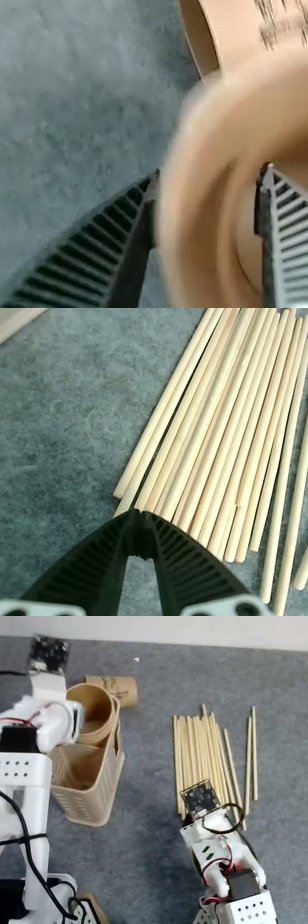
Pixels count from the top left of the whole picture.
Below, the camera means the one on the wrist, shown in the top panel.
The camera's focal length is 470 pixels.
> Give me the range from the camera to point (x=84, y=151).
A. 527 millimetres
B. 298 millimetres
B.
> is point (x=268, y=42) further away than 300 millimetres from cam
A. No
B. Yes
A.
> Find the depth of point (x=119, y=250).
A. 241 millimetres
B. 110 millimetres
B.
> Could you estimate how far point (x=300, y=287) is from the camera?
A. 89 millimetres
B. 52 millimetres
A.
